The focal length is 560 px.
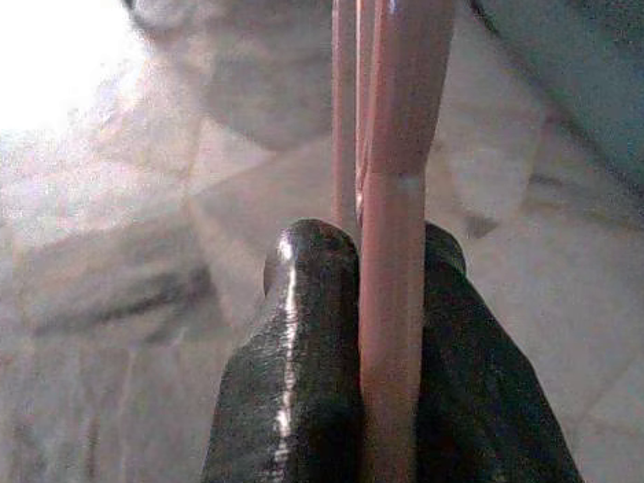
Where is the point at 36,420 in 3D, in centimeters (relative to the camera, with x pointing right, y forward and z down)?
(-36.8, 72.6, 23.1)

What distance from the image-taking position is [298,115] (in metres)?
1.002

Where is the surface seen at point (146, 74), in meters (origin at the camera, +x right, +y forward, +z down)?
(-0.341, 1.064, -0.324)

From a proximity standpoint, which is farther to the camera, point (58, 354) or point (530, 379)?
point (58, 354)

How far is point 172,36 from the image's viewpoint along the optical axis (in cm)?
112.8

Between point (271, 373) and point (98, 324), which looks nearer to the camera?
point (271, 373)

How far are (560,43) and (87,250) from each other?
2.647 feet

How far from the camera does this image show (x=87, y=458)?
2.305 feet

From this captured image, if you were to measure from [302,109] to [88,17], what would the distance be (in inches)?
21.37

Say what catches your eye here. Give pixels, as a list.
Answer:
- pink hanger (396, 93)

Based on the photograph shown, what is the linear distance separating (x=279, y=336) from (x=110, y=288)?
2.680 ft

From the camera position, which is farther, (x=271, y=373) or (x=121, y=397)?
(x=121, y=397)

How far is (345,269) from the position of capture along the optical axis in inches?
2.92

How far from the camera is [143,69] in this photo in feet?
3.516

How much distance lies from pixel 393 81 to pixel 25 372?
0.834m

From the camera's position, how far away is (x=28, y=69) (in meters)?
1.075

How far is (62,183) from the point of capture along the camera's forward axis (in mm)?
921

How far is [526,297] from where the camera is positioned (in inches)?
32.51
